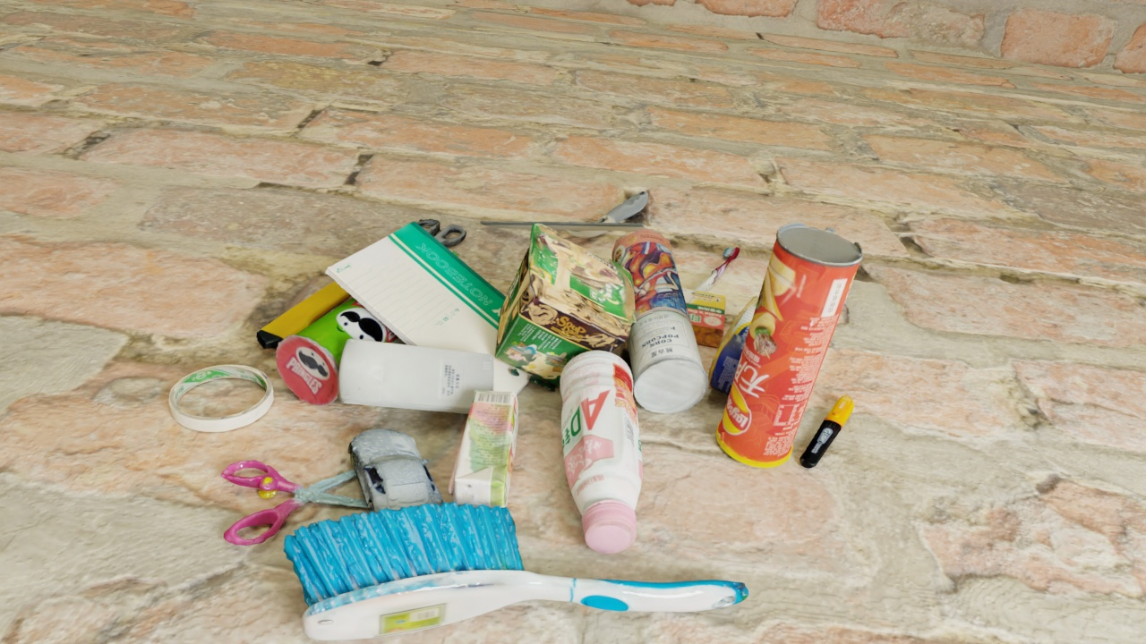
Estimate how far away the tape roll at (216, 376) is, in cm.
73.4
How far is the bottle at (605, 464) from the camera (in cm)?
69.2
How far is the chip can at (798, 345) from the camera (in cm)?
70.6
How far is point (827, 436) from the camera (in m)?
0.777
